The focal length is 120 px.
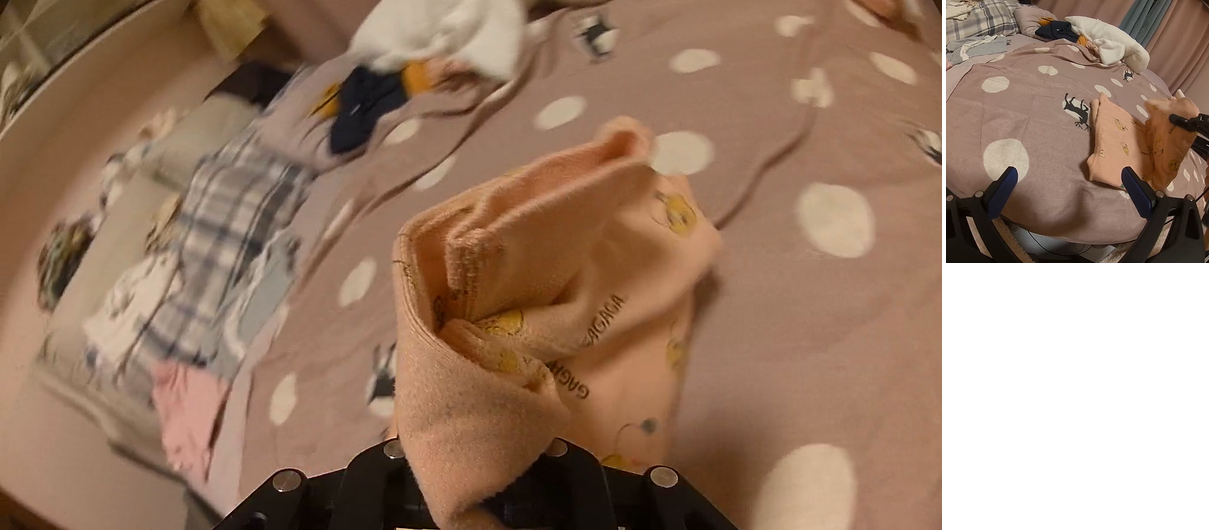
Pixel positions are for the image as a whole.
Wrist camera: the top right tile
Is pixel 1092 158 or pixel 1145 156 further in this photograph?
pixel 1145 156

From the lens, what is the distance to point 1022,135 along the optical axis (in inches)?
6.69

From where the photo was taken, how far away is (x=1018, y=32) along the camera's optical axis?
53.3 centimetres

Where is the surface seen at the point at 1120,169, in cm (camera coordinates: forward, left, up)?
(18.5, -6.9, -6.1)

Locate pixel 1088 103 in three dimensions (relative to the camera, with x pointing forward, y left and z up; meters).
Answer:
(0.294, -0.027, 0.067)

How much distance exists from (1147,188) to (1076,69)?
0.454 meters

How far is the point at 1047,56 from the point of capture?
39.7 centimetres

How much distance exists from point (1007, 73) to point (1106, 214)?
35.4 centimetres

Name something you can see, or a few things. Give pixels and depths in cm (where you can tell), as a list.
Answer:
- plaid pillow (975, 22)
- mauve dotted bedspread (1022, 113): 19.4 cm

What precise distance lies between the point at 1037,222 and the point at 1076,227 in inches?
1.92

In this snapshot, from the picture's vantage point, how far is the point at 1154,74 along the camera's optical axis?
1138 mm

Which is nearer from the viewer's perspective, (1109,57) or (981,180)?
(981,180)

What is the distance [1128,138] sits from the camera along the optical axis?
24.9 cm

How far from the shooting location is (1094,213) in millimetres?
140

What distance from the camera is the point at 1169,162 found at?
174 mm

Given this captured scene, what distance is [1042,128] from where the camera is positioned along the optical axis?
19.4cm

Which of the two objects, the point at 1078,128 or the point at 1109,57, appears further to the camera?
the point at 1109,57

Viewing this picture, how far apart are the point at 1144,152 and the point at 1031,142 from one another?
0.226 metres
